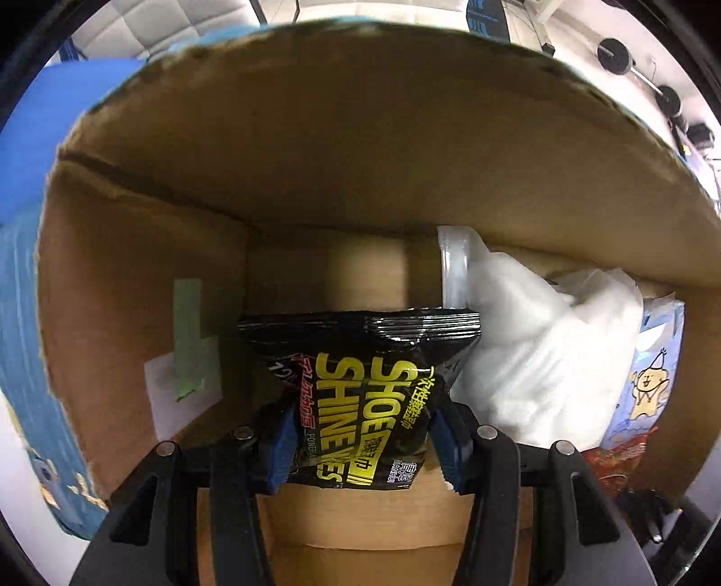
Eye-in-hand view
depth gap point x=349, y=352 vs the cardboard box near x=135, y=293: 30 mm.
the white bag near x=532, y=352 camera distance: 83 mm.
camera-to-black wipes pack near x=361, y=392 distance: 87 mm.
distance camera to point x=294, y=384: 92 mm.
camera depth of point x=350, y=533: 152 mm.
the cardboard box near x=135, y=293 ↔ the black wipes pack near x=361, y=392 distance: 74 mm.
point x=166, y=274 range from camera: 66 mm.
